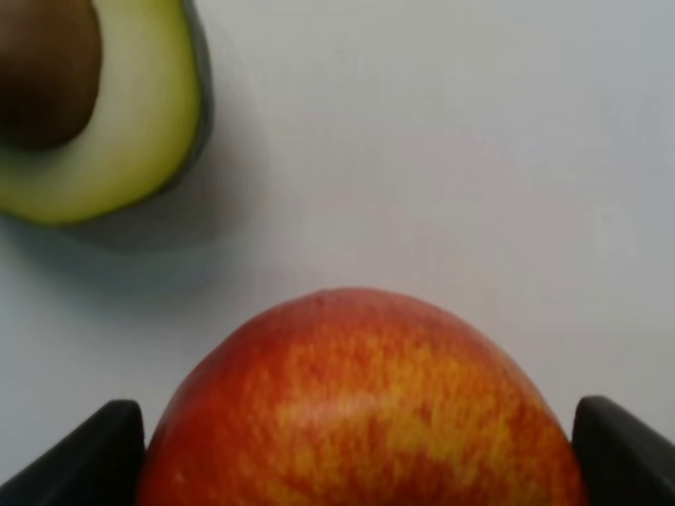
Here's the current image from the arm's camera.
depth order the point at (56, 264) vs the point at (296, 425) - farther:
point at (56, 264)
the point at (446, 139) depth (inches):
6.0
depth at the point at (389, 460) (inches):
3.6
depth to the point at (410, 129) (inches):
5.9
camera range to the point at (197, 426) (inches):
3.9
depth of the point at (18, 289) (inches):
6.1
